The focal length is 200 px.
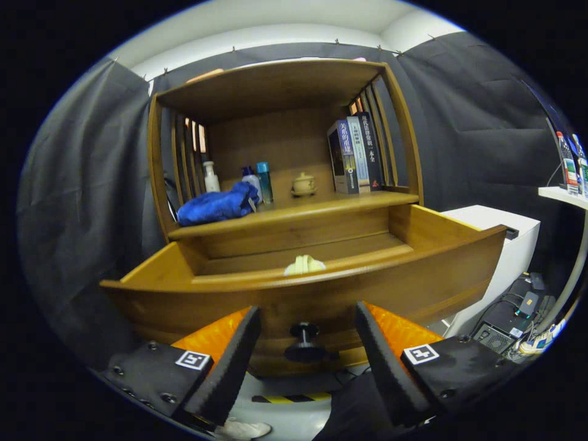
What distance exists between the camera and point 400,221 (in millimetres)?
446

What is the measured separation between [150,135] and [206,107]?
26.5 centimetres

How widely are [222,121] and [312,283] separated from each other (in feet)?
2.644

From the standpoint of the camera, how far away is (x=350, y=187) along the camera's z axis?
56.8cm

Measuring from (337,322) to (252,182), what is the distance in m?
0.604

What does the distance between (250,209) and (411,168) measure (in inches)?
16.00

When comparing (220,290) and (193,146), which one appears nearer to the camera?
(220,290)

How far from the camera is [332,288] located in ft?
0.460

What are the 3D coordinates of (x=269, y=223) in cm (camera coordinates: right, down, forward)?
(-4.9, 0.7, 39.9)

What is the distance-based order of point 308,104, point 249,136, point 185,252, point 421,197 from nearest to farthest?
point 421,197 < point 185,252 < point 308,104 < point 249,136

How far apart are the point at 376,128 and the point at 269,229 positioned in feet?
1.521

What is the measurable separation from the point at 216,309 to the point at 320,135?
753 mm

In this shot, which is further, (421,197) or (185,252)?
(185,252)

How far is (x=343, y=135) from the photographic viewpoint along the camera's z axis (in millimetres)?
528

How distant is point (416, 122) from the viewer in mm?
1018

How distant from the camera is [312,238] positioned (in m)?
0.531

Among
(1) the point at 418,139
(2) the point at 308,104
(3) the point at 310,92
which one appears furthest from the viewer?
(1) the point at 418,139

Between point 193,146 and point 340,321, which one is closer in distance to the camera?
point 340,321

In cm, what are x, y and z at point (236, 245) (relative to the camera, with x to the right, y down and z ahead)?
(-15.9, 7.8, 53.0)

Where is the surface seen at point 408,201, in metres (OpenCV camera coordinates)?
(0.247, -0.049, 0.382)

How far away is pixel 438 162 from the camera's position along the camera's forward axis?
1.058 m

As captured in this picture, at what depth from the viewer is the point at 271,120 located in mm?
698

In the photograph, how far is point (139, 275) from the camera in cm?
24.3
